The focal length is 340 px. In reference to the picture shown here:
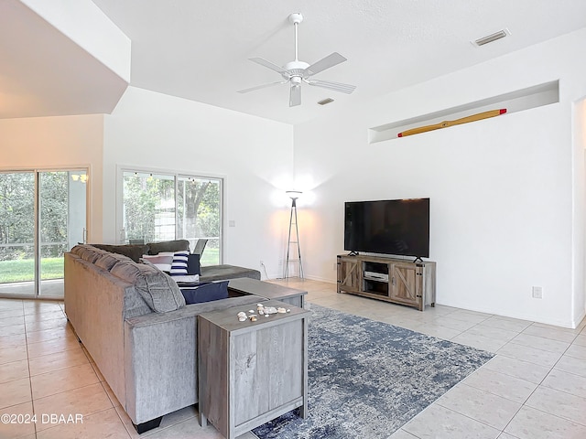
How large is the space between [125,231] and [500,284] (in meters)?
5.15

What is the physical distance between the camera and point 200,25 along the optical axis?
3332 mm

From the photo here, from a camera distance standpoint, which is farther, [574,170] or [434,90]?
[434,90]

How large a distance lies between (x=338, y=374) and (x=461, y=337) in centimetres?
156

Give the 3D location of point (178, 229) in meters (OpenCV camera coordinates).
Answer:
(-1.89, 0.16, 5.52)

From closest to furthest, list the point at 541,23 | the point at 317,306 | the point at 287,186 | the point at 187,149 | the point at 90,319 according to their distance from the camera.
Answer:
1. the point at 90,319
2. the point at 541,23
3. the point at 317,306
4. the point at 187,149
5. the point at 287,186

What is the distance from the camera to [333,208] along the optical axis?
20.3 feet

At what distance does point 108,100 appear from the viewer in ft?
13.8

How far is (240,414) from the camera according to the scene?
5.68 ft

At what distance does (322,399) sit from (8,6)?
131 inches

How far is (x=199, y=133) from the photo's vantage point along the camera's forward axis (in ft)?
18.6

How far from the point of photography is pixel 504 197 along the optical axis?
4.06 meters

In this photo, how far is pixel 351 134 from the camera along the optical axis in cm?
587

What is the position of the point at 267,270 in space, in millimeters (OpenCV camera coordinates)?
(-494, 996, 6578)

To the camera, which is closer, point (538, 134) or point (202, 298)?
point (202, 298)

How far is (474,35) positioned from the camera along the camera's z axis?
354 cm

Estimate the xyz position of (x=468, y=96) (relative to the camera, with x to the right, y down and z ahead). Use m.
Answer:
(2.29, -1.61, 4.38)

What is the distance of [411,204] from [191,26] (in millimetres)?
3432

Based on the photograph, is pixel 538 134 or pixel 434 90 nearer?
pixel 538 134

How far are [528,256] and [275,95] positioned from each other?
13.4 ft

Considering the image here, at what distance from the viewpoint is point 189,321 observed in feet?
6.44

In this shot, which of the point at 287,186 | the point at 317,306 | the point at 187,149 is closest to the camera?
the point at 317,306

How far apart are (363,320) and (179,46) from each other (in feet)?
12.4
